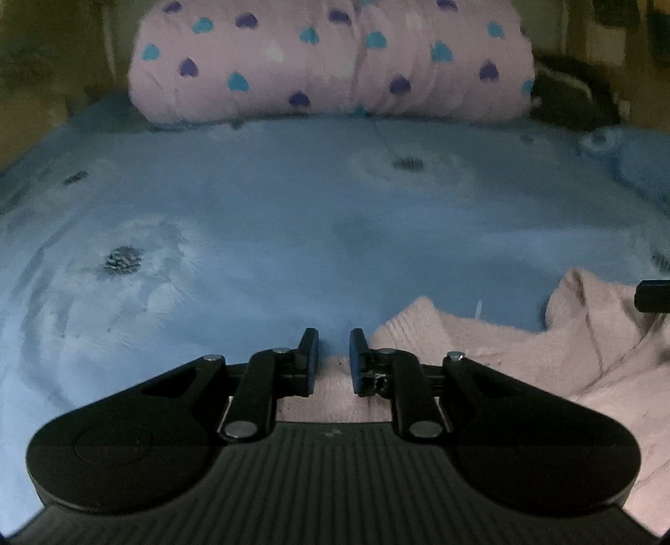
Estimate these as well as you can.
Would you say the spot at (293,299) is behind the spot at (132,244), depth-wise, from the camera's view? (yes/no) no
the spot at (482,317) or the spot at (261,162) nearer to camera the spot at (482,317)
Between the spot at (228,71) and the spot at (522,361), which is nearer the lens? the spot at (522,361)
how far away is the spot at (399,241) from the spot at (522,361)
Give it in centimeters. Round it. 14 cm
